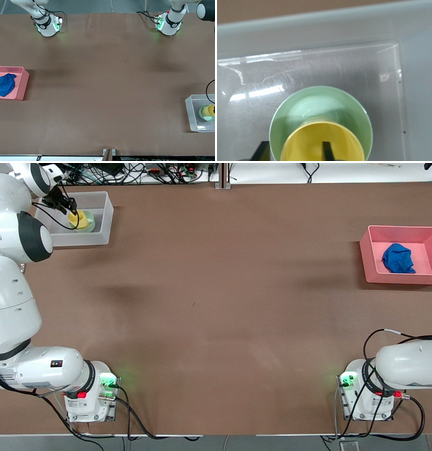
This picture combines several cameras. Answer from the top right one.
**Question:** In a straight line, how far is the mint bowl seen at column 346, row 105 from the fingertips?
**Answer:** 104 millimetres

